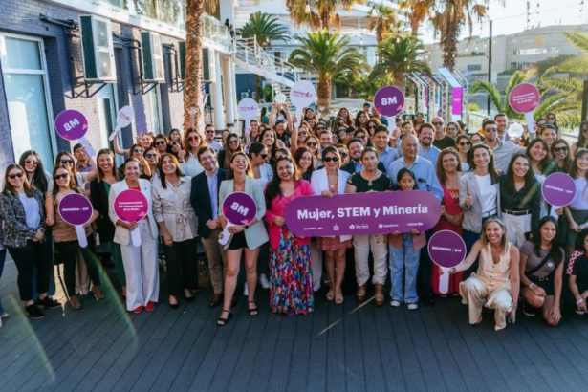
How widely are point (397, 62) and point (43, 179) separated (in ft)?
72.8

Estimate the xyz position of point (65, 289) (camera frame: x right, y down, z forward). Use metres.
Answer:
(-2.79, 1.14, 6.09)

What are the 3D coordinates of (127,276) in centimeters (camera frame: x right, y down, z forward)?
(-186, 90, 557)

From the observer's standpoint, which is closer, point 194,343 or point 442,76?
point 194,343

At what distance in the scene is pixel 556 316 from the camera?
4941 mm

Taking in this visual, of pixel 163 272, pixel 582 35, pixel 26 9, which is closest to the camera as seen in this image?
pixel 163 272

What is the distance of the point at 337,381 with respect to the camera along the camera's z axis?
4.17m

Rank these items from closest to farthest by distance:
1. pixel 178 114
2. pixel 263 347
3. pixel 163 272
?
1. pixel 263 347
2. pixel 163 272
3. pixel 178 114

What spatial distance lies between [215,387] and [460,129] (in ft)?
21.0

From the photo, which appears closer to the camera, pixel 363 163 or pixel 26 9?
pixel 363 163

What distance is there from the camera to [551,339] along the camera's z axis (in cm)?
471

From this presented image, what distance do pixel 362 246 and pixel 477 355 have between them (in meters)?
1.63

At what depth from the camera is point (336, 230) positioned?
5.23 m

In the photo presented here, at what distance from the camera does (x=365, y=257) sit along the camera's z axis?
18.4ft

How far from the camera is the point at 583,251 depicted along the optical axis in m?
5.06

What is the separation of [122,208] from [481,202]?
12.5ft

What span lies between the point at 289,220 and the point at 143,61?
10647mm

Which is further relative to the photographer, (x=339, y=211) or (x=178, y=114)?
(x=178, y=114)

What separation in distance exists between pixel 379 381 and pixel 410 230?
169 centimetres

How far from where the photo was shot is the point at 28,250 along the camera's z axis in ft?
17.4

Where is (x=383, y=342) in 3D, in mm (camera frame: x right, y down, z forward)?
(861, 1406, 4770)

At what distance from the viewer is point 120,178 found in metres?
5.98

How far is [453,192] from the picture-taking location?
5.51m
